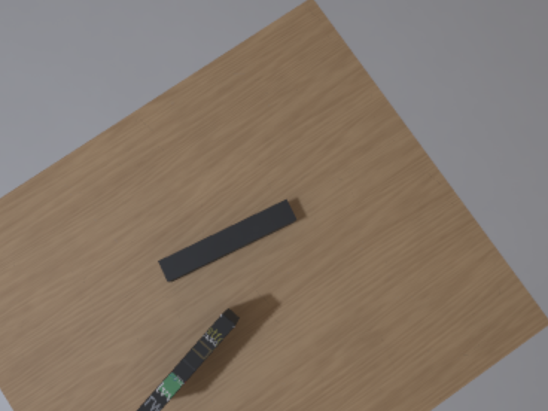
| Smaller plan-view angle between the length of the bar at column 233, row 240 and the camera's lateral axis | 26 degrees |
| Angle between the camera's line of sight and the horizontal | 81 degrees |
